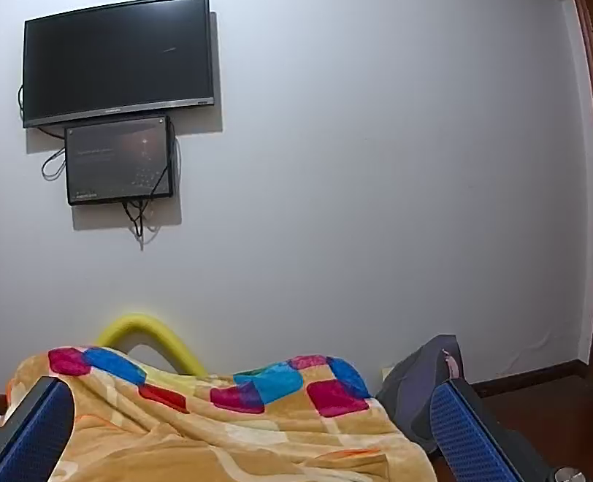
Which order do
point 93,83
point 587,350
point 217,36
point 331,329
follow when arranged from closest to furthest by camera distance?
point 93,83 → point 217,36 → point 331,329 → point 587,350

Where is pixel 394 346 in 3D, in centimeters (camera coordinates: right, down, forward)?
(40.1, 41.9, 175.9)

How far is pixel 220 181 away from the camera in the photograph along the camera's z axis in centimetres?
159.8

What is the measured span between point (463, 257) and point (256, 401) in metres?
1.178

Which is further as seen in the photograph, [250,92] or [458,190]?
[458,190]

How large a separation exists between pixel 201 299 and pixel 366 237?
2.150 ft

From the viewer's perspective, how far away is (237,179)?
1606mm

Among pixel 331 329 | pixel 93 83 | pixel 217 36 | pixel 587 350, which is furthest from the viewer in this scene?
pixel 587 350

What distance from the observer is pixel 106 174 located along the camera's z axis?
146.1 cm

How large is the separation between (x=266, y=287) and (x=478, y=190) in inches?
37.47

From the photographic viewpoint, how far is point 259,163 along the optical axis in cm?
161.2

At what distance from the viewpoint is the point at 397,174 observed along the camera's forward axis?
169.2 centimetres

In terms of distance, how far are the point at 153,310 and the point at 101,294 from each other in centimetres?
21.2

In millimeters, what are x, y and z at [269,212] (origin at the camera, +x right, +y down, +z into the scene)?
(-99, -104, 1633)

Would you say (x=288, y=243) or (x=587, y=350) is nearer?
(x=288, y=243)

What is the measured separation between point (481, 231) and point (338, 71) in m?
0.863

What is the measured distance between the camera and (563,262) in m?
1.865

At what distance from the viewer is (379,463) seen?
650 millimetres

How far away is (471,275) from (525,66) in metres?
0.979

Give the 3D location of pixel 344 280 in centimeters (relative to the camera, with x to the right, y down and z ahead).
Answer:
(18.1, 14.6, 169.8)

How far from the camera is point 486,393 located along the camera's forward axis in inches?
73.61

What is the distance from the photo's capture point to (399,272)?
5.676ft

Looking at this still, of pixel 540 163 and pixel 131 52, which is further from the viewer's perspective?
pixel 540 163
